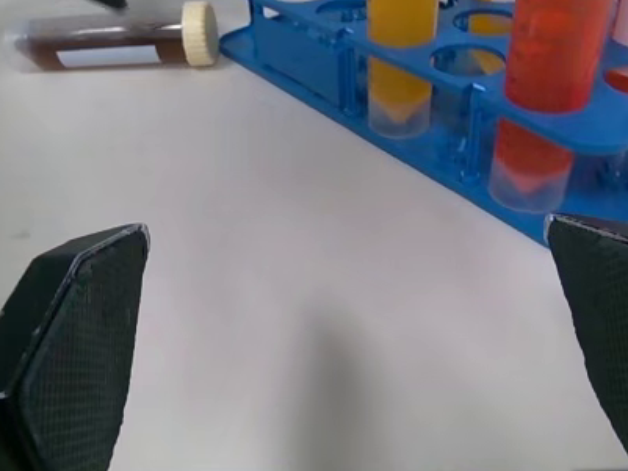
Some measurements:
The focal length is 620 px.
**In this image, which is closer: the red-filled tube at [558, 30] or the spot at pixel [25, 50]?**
The nearer one is the red-filled tube at [558, 30].

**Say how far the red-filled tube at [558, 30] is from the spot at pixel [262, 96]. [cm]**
Straight line: 15.9 centimetres.

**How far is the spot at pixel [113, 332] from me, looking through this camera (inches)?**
Maybe 3.3 inches.

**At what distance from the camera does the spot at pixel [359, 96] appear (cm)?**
About 28.3 centimetres from the camera.

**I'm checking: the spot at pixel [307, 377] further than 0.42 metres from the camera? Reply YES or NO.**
NO

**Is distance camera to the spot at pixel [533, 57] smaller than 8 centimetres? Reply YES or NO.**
NO

